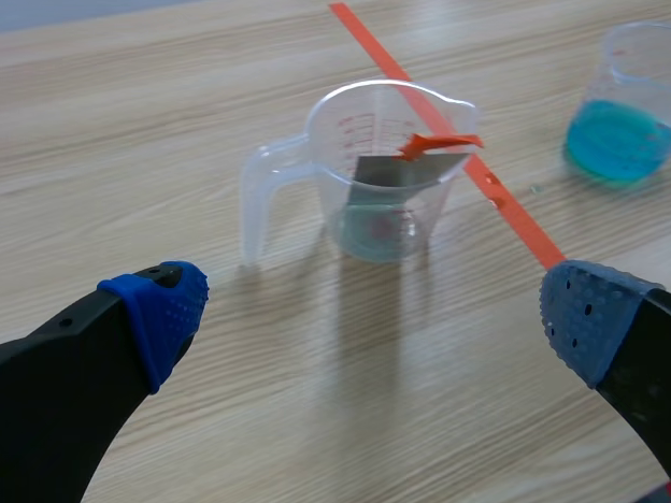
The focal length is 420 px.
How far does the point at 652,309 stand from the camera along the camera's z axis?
0.253ft

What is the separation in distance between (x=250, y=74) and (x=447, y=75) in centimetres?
19.6

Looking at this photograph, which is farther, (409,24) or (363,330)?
(409,24)

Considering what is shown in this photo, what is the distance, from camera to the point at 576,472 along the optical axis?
0.213 m

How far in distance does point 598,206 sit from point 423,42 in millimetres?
259

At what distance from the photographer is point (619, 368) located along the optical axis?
3.35 inches

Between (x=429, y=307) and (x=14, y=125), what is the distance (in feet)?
1.256

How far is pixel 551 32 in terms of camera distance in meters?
0.474

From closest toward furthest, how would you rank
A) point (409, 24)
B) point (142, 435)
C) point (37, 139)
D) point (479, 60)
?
point (142, 435) → point (37, 139) → point (479, 60) → point (409, 24)

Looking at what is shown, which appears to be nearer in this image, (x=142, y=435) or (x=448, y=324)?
(x=142, y=435)

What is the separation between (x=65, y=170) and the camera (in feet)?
1.113

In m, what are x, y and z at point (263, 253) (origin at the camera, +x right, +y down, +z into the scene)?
(-0.049, 0.001, 0.294)

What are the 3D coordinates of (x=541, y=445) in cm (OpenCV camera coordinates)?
(11.0, 10.4, 22.0)

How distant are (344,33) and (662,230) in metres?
0.359

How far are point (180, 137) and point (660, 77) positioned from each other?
393 mm

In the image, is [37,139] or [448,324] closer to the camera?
[448,324]

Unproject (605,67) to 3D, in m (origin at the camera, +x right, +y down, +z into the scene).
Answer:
(0.191, -0.131, 0.296)

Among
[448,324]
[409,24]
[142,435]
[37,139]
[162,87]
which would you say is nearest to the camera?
[142,435]

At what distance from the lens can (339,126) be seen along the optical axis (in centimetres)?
27.5

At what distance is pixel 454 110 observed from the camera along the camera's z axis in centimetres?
24.5

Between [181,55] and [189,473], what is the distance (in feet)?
1.299

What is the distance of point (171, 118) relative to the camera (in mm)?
378

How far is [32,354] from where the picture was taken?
64 millimetres
